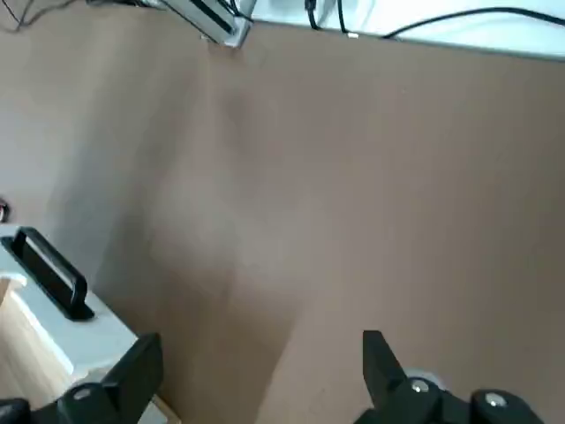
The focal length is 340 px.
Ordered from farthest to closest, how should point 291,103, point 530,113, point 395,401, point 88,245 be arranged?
point 88,245 → point 291,103 → point 530,113 → point 395,401

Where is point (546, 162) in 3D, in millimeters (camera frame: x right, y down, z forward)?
(228, -44, 294)

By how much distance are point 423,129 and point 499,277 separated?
15.8 cm

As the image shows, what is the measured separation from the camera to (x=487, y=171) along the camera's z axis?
316 millimetres

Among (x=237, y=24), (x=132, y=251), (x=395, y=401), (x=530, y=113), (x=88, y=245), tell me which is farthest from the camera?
(x=88, y=245)

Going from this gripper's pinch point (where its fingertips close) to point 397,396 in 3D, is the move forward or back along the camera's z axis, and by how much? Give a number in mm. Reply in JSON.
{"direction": "back", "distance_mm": 63}

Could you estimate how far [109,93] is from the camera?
62.8 centimetres

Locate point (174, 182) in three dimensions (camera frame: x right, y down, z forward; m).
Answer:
(-0.167, -0.048, 0.523)

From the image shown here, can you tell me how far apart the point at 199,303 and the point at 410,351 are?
28.3cm

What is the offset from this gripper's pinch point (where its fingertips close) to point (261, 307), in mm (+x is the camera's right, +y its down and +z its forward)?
(-19, 63, 271)

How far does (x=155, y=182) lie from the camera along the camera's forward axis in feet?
1.785

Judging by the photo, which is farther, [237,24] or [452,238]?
[237,24]

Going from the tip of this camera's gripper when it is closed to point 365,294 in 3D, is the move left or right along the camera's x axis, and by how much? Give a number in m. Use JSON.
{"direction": "right", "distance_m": 0.096}

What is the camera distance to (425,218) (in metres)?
0.340

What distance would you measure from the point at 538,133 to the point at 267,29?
343 mm

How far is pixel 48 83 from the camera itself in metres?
0.748

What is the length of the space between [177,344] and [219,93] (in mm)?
369

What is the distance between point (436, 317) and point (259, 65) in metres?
0.373

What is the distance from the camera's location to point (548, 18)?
12.04 inches

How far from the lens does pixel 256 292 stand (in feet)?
1.419

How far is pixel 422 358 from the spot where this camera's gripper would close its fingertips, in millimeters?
243

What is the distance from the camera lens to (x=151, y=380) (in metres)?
0.129

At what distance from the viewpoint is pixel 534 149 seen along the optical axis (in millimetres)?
299

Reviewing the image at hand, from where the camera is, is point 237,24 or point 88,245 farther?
point 88,245

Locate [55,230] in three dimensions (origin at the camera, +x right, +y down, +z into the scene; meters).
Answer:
(-0.462, 0.033, 0.685)

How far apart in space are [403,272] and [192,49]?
449 mm

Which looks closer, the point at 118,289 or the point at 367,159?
the point at 367,159
